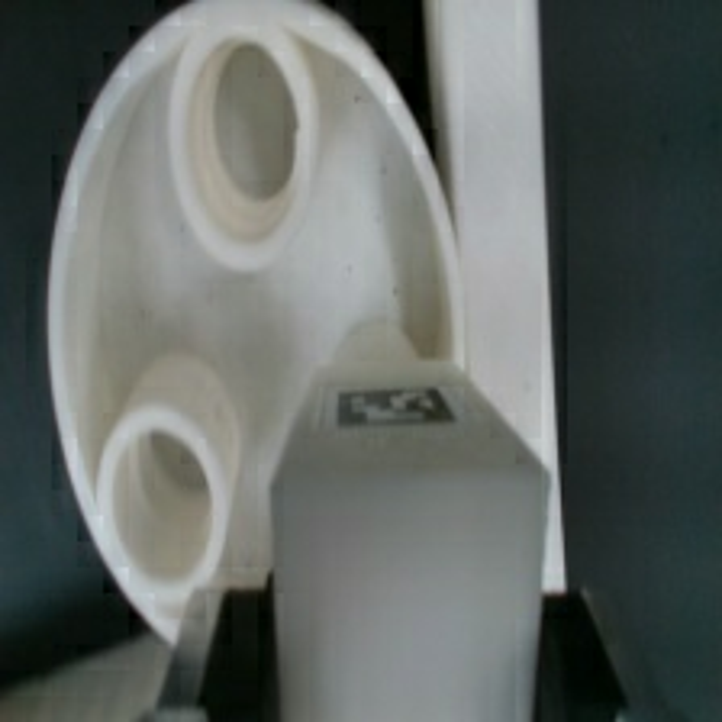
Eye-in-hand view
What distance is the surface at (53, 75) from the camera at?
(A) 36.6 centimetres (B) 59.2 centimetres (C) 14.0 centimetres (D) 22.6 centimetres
C
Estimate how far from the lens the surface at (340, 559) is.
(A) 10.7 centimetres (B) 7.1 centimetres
B
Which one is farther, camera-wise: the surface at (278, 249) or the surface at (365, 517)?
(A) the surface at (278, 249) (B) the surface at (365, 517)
A
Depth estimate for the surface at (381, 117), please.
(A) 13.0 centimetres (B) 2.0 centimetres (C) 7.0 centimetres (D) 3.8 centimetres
A
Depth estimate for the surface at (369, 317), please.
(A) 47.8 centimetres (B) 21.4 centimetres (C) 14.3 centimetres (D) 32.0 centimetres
C
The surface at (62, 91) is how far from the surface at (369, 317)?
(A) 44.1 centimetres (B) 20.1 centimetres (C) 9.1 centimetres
C
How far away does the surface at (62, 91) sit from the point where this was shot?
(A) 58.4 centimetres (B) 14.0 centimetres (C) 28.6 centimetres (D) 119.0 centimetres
B
